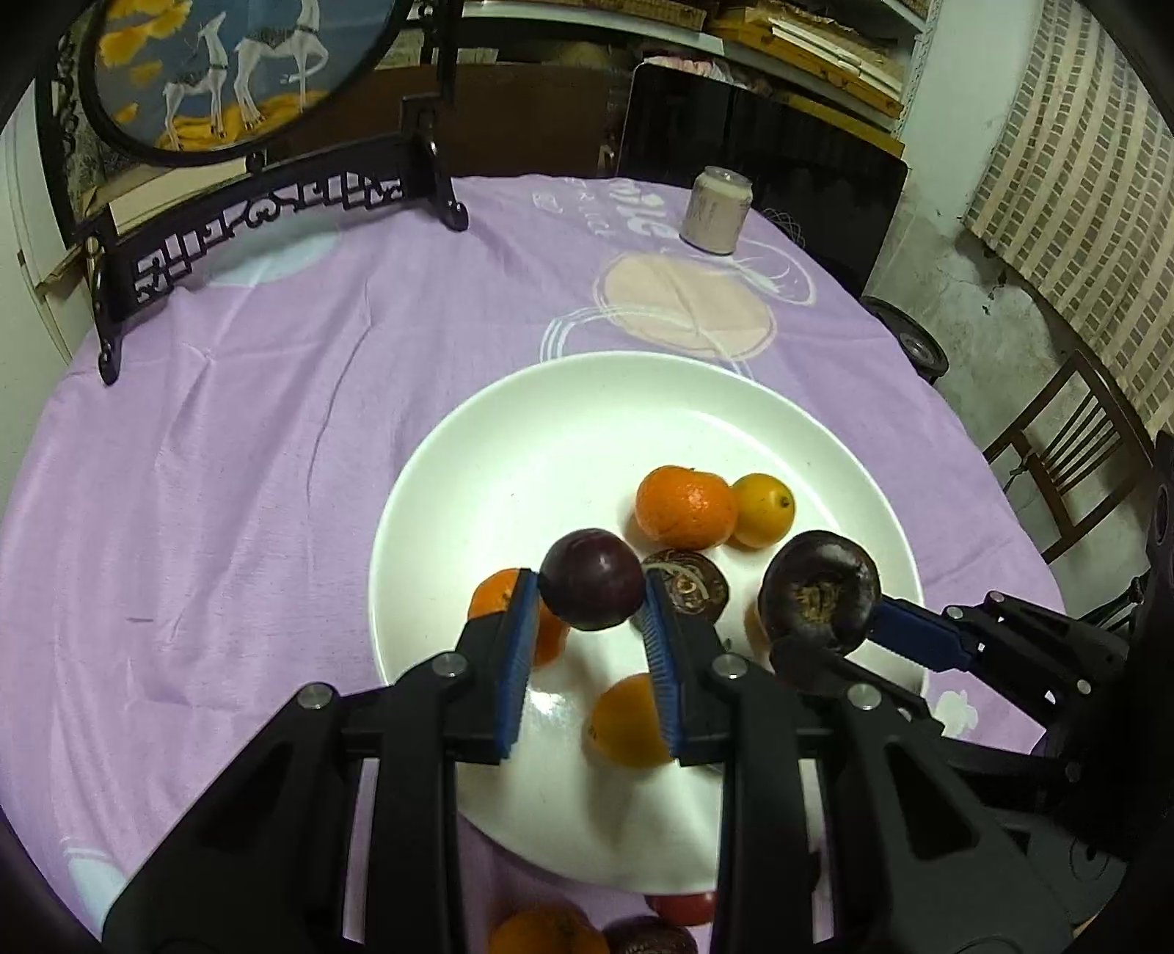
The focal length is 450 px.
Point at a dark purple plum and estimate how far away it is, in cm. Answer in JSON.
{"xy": [588, 577], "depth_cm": 10.7}
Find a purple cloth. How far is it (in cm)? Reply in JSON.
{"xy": [303, 392], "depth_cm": 22.9}
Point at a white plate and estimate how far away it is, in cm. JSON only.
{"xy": [544, 455], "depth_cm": 22.1}
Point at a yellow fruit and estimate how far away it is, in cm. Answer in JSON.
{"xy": [764, 498], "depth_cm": 19.2}
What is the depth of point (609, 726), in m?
0.132
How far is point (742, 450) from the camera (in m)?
0.246
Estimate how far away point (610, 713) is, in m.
0.135
